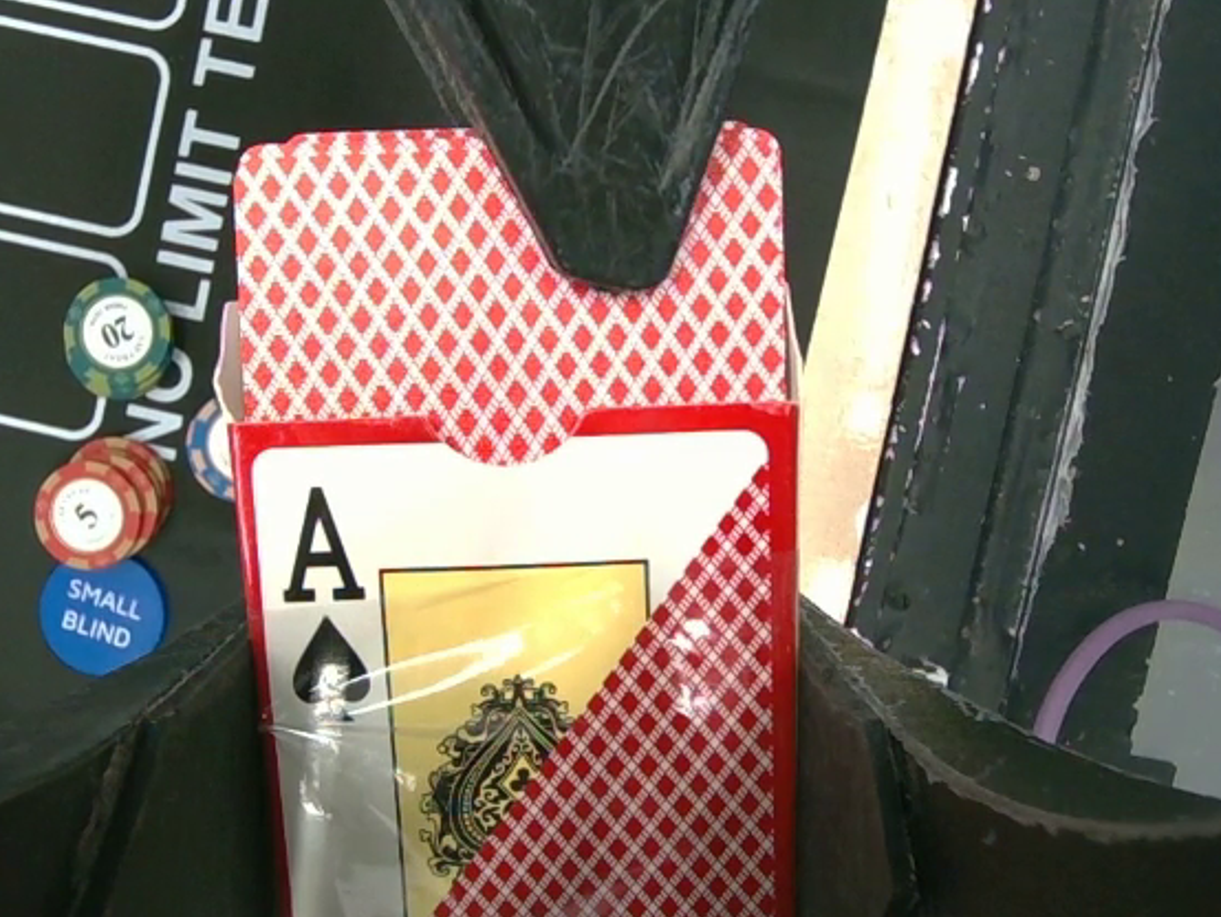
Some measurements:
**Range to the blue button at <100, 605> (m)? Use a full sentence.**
From the viewpoint of this photo, the blue button at <100, 605> is 0.357m away.

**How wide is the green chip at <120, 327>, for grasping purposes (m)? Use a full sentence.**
In reality, the green chip at <120, 327> is 0.040m wide.

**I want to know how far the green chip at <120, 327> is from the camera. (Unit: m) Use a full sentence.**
The camera is separated from the green chip at <120, 327> by 0.343m.

